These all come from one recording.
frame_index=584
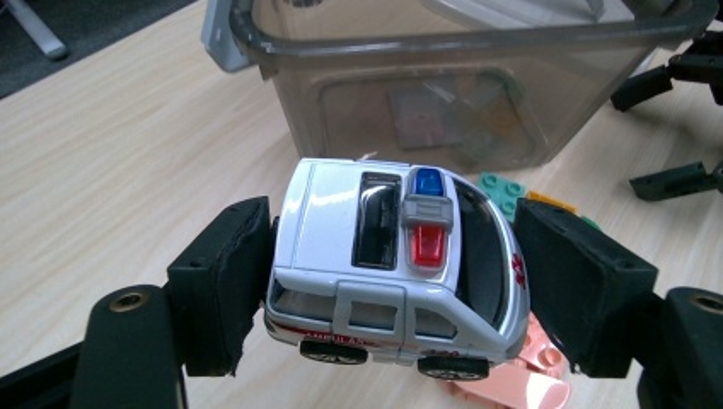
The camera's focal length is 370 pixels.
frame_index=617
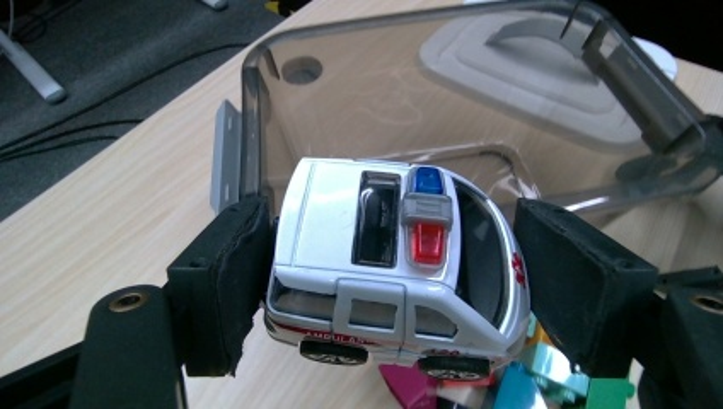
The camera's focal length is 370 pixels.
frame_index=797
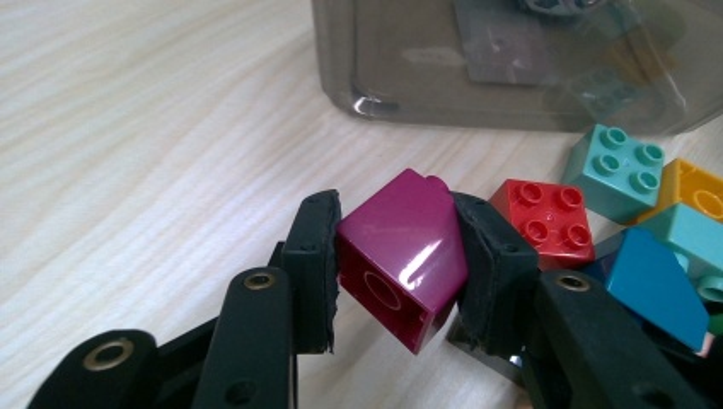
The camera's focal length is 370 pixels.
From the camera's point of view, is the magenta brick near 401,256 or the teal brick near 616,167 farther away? teal brick
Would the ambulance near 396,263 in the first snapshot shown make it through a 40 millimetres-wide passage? no
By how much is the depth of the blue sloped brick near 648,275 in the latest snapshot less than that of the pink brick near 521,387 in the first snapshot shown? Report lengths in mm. 54
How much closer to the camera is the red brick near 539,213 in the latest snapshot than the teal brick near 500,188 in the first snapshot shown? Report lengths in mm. 109
